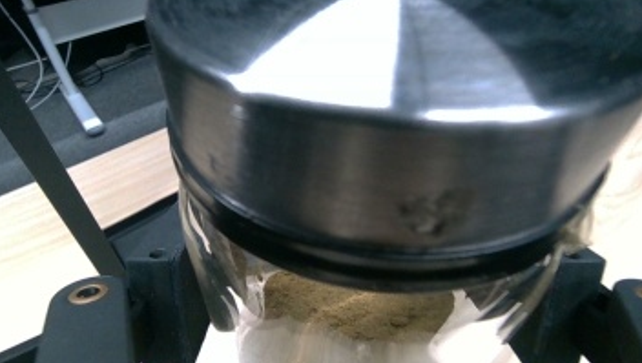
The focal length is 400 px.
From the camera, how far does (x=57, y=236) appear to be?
0.300 meters

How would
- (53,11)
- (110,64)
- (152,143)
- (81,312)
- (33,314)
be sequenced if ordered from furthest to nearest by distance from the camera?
(110,64) → (53,11) → (152,143) → (33,314) → (81,312)

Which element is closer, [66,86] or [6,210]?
[6,210]

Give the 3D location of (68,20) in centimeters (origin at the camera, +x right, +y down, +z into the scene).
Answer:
(-103.7, -65.9, 158.9)

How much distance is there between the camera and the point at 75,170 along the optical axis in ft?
1.259

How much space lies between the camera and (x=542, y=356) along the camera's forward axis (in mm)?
77

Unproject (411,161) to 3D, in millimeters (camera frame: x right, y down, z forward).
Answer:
(10, -2, 46)

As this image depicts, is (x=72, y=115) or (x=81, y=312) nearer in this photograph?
(x=81, y=312)

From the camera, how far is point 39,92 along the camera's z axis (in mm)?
1724

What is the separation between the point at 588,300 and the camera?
0.241 ft

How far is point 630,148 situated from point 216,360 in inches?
15.19

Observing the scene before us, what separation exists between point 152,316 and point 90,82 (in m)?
2.082

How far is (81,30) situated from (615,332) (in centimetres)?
200.5

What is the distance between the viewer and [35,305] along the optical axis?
25.2 centimetres

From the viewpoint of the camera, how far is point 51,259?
28.0 cm

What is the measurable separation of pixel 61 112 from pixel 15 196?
1540 mm

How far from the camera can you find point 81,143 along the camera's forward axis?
1.453m

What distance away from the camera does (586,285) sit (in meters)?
0.073

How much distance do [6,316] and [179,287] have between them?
0.844ft

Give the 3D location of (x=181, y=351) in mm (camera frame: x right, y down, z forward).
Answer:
(-27, 33, 75)

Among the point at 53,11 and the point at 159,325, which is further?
the point at 53,11

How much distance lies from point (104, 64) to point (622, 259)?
2.197 meters

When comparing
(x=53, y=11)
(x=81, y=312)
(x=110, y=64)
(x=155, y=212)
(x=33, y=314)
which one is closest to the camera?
(x=81, y=312)
